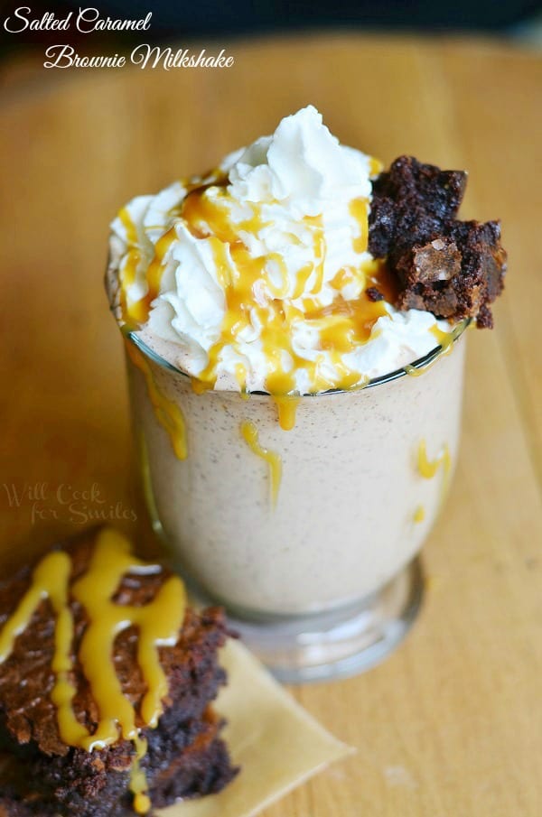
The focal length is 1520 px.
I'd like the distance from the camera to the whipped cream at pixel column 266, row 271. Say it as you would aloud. three hundred seventy-seven millimetres
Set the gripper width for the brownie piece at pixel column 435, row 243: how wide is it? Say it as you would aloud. twenty-nine millimetres
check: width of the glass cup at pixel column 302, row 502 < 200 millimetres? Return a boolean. true
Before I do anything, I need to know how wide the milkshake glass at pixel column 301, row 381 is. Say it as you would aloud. eighty-four millimetres
